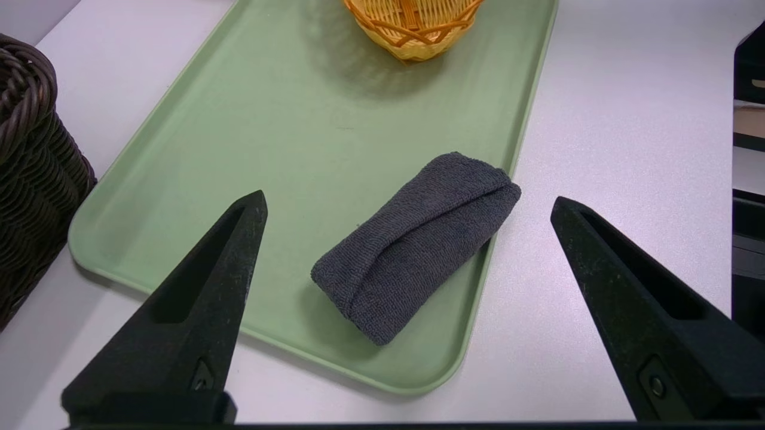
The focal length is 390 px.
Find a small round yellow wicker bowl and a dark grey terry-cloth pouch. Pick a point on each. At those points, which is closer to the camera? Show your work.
Small round yellow wicker bowl: pixel (402, 34), depth ≈ 26.3 cm
Dark grey terry-cloth pouch: pixel (381, 272), depth ≈ 19.2 cm
Comparison: 19.2 < 26.3
Answer: dark grey terry-cloth pouch
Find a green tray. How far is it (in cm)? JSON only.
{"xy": [296, 117], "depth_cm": 29.5}
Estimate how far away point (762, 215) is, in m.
0.263
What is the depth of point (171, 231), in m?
0.261
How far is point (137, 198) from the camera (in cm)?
27.3
